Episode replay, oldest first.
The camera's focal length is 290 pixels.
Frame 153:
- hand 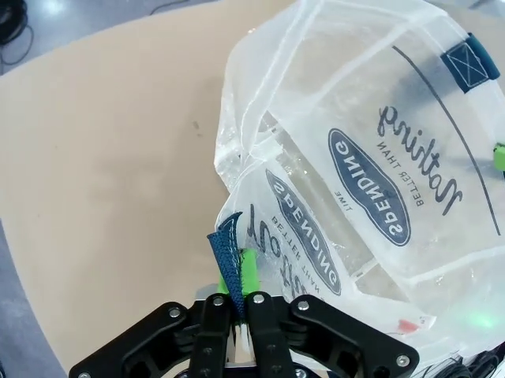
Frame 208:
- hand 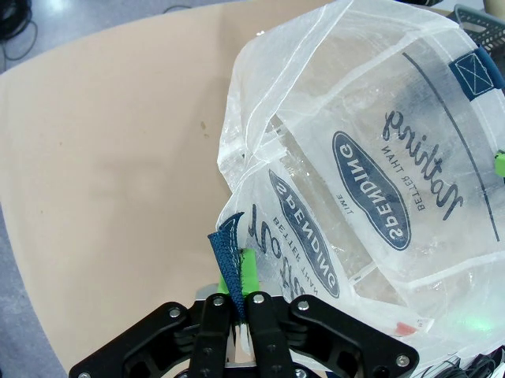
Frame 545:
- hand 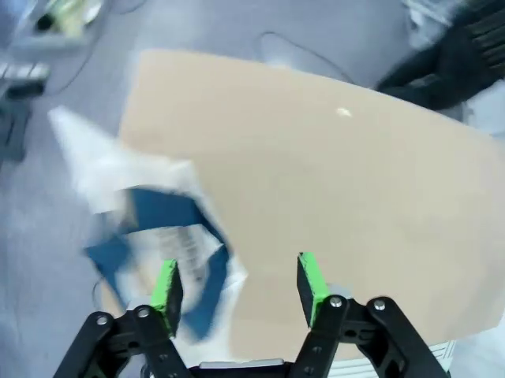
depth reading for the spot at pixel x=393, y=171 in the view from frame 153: 264 millimeters
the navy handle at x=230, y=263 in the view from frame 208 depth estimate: 128 millimeters
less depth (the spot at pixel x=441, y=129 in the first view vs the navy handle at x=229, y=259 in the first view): the navy handle at x=229, y=259 in the first view
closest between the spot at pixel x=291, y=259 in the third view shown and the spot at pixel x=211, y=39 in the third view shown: the spot at pixel x=291, y=259 in the third view shown
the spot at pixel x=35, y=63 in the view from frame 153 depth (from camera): 295 millimeters
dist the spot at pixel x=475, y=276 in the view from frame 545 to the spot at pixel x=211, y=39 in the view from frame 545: 1617 millimeters
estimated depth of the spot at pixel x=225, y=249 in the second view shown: 133 millimeters
